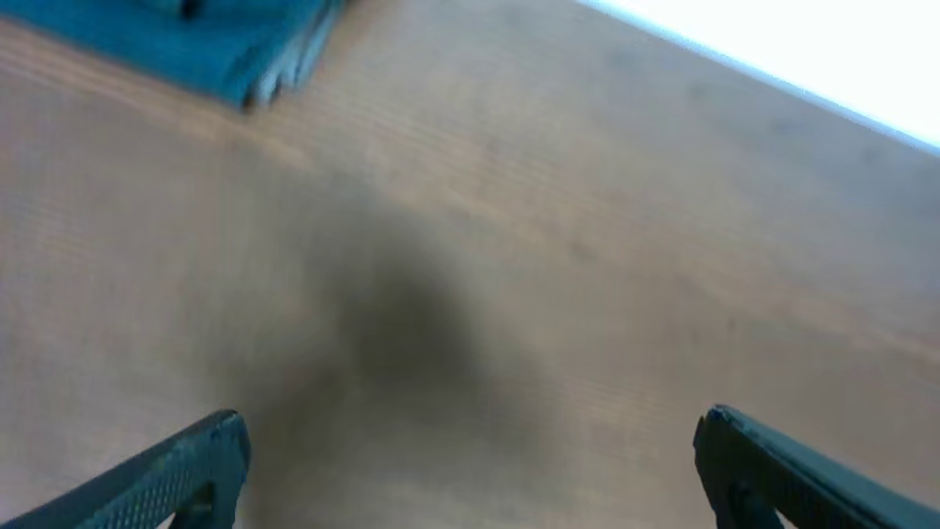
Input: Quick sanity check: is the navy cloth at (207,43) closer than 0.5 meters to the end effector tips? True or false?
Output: True
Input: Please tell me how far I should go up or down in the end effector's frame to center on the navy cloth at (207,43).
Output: Up by 0.068 meters
